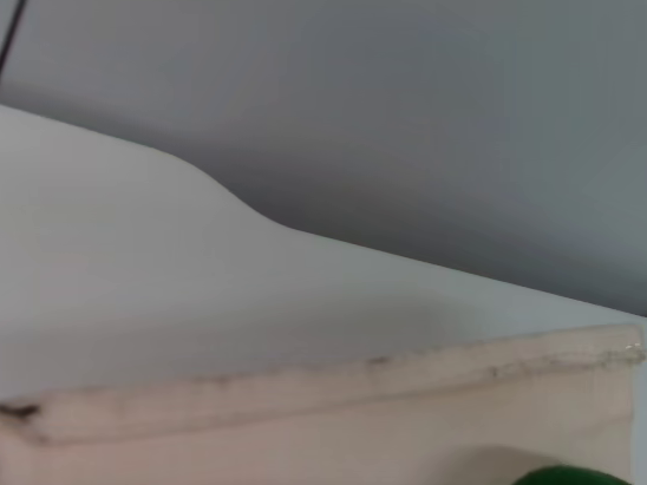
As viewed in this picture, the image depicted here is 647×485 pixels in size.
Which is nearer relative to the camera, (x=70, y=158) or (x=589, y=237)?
(x=70, y=158)

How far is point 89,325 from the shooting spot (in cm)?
30.2

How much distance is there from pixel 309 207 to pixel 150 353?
15.8 cm

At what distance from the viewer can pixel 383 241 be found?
18.44 inches

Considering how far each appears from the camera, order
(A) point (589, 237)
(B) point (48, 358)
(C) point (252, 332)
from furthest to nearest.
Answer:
(A) point (589, 237) > (C) point (252, 332) > (B) point (48, 358)

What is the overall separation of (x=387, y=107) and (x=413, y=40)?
0.142 feet

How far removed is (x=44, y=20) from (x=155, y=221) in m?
0.099

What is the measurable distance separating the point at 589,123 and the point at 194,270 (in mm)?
217

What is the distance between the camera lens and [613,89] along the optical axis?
35.8 centimetres

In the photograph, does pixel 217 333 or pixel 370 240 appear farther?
pixel 370 240

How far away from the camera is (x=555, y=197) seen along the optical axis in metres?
0.430

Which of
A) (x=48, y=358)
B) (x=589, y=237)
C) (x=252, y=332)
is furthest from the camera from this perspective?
(x=589, y=237)

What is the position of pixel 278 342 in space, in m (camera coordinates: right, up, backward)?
(-0.022, -0.048, -0.346)

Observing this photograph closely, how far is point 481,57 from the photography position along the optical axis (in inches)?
13.51

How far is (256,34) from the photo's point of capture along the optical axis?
0.331 meters

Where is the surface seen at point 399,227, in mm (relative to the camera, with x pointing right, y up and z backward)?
(48, 10, -454)

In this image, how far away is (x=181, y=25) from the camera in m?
0.325

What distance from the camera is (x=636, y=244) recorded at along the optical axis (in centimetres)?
46.9

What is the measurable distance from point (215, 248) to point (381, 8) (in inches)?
5.42

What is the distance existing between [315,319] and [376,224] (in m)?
0.105

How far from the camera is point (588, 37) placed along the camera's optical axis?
13.12 inches

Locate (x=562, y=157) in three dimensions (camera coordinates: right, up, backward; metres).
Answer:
(0.133, 0.047, -0.400)

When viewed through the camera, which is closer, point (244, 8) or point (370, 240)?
point (244, 8)
